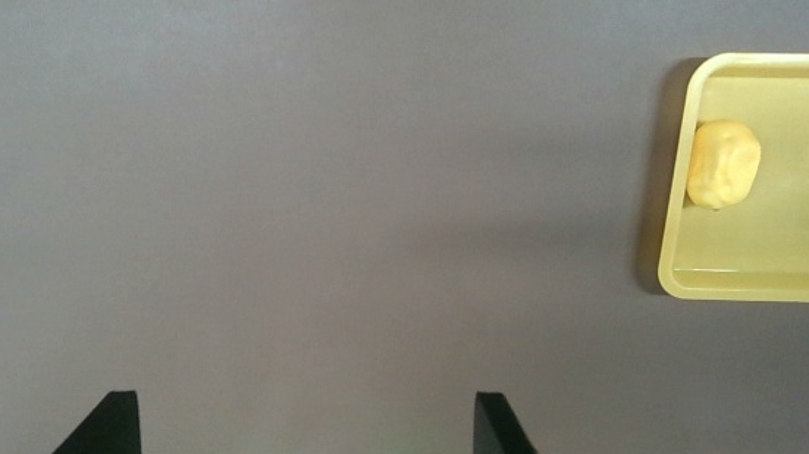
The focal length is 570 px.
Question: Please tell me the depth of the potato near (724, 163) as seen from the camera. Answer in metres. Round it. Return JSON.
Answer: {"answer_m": 0.57}

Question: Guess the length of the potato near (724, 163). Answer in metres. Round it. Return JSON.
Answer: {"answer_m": 0.09}

